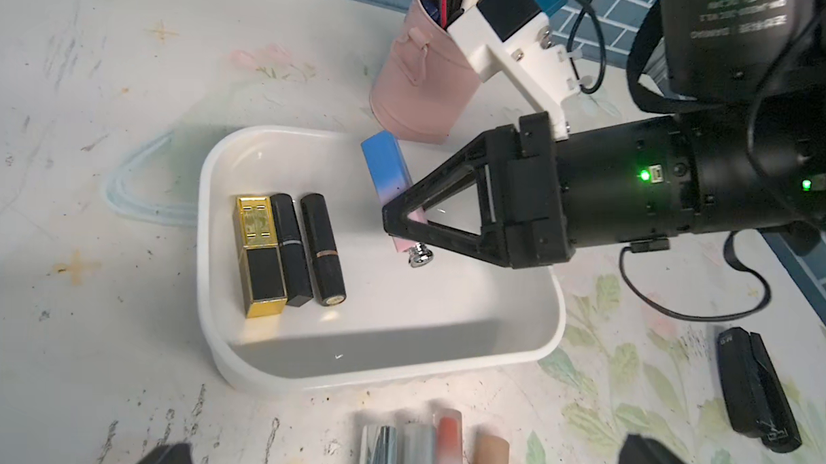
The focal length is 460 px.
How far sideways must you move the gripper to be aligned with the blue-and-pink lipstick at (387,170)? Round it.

1 centimeter to the left

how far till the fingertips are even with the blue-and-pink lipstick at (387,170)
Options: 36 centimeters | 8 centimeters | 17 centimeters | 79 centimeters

17 centimeters

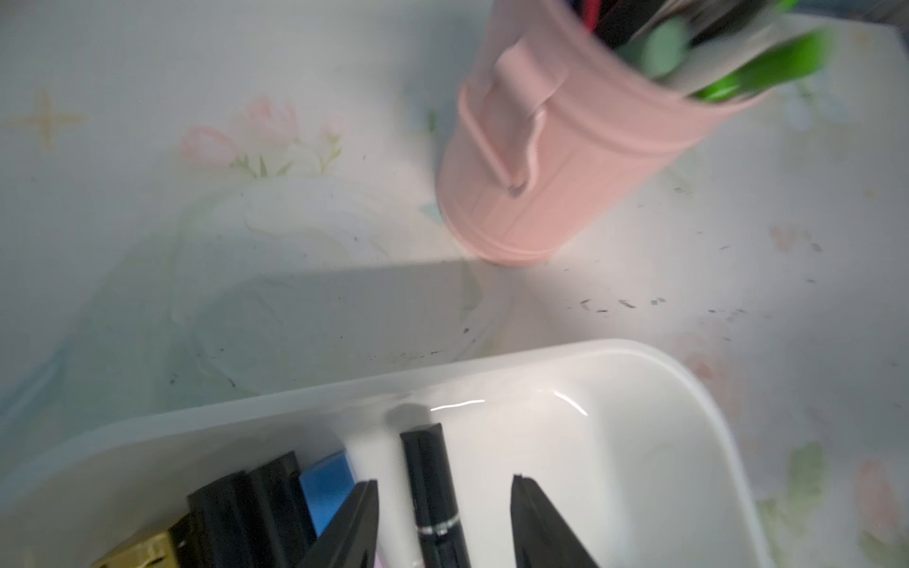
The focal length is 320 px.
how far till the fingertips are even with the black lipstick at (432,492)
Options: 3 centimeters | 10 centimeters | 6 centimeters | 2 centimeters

3 centimeters

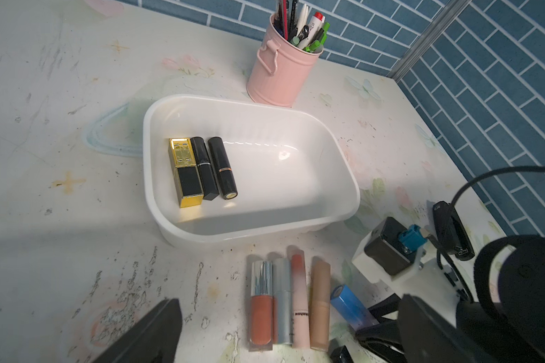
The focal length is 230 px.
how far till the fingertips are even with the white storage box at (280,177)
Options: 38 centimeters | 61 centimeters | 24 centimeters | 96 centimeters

24 centimeters

